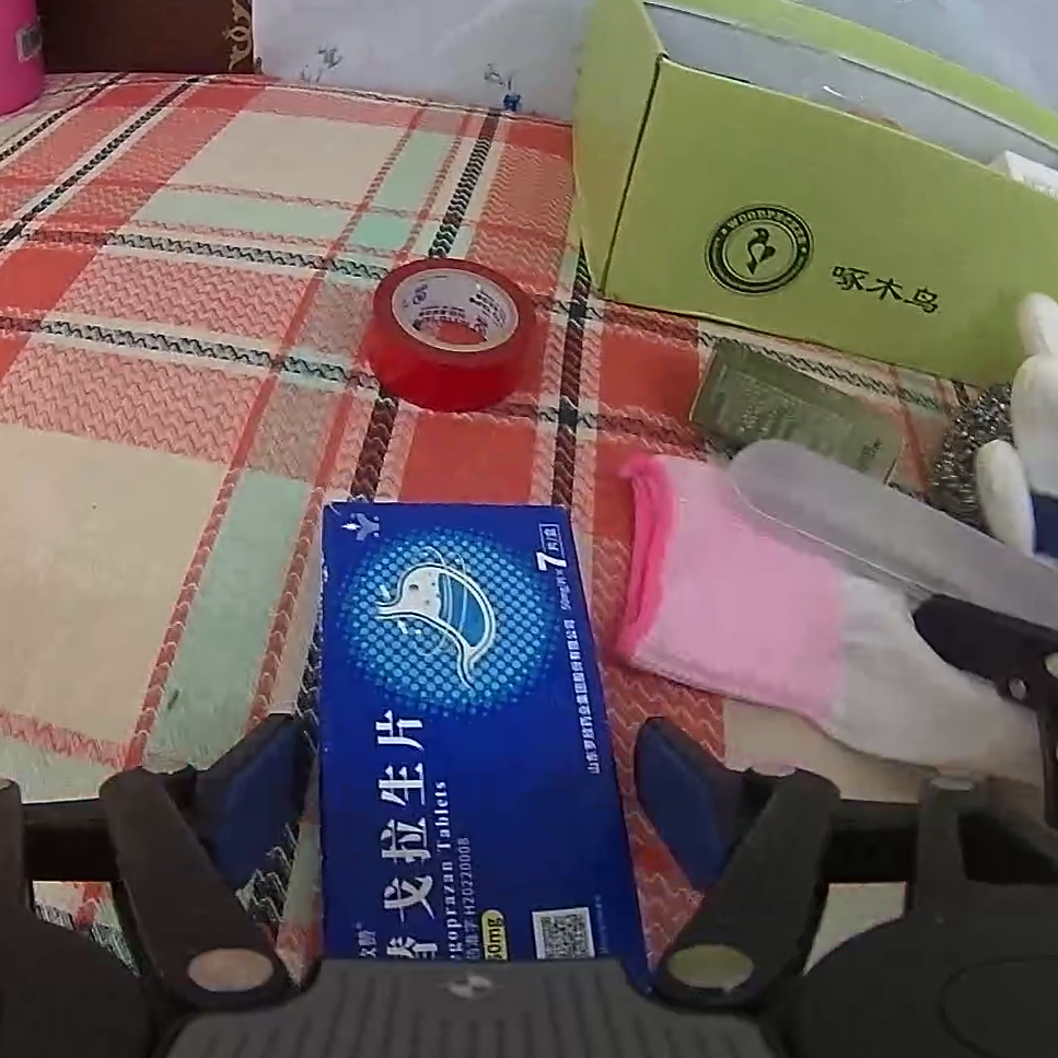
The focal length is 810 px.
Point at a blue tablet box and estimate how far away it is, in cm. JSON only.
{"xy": [469, 725], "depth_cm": 14.0}
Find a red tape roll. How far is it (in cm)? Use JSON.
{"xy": [448, 332], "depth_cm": 22.6}
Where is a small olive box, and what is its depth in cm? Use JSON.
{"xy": [798, 414], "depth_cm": 22.1}
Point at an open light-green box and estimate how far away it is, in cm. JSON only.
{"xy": [863, 233], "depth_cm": 22.6}
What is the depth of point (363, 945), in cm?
11.7
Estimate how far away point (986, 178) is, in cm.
20.0
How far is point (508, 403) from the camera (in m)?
0.229
